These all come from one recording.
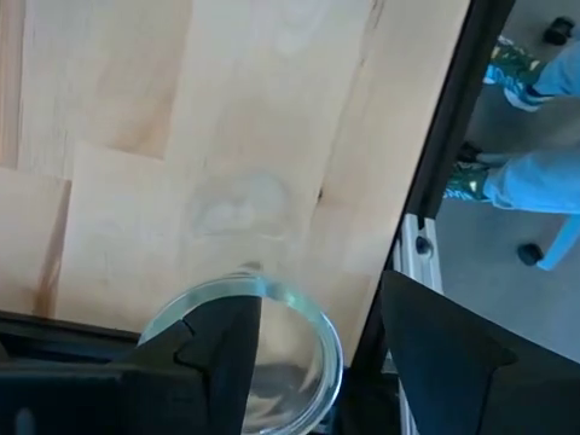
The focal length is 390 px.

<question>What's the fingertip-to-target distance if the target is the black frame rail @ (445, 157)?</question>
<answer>154 mm</answer>
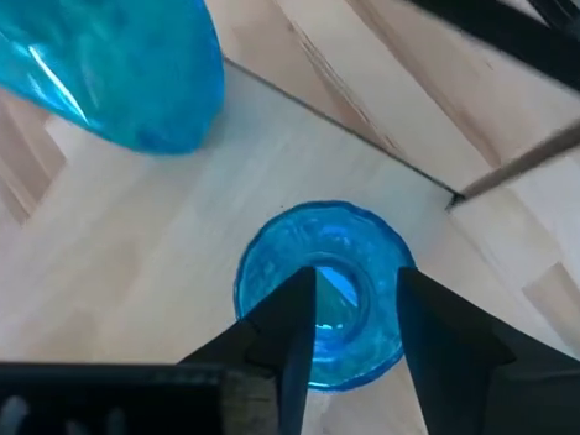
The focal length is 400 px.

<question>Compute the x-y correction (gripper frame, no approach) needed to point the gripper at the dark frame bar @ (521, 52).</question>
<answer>right: 31 mm / up: 59 mm</answer>
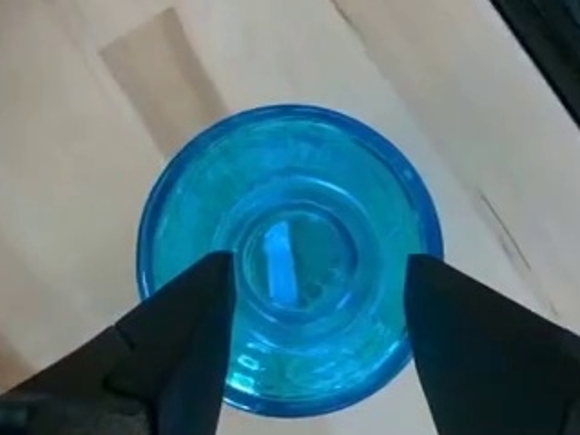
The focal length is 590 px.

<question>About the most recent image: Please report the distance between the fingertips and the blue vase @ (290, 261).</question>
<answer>18 mm</answer>
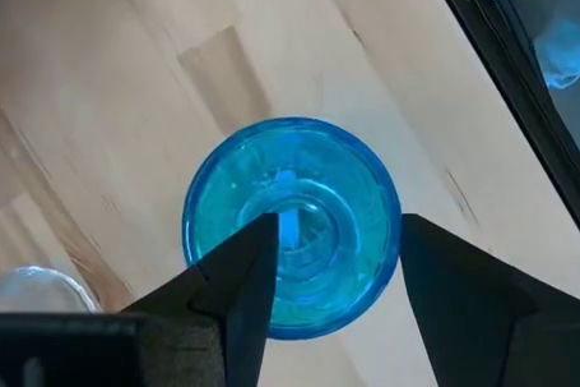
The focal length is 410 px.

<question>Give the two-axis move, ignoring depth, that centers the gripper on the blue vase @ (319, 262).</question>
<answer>left: 6 mm / down: 17 mm</answer>
